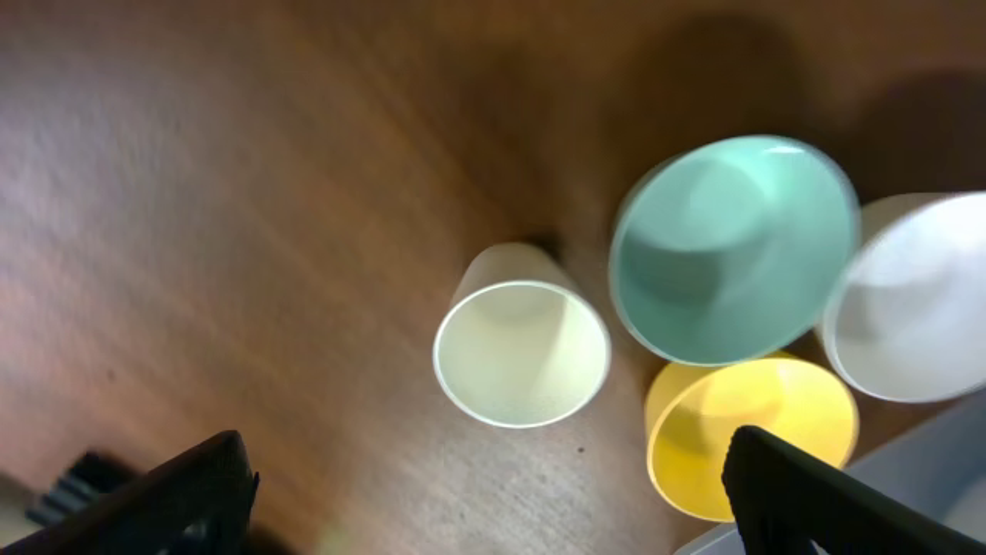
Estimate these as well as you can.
Would the white cup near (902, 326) be left of centre in a horizontally flipped copy of this image?
yes
Scanning the camera image from right to left, does the white cup show up earlier than the gripper?
yes
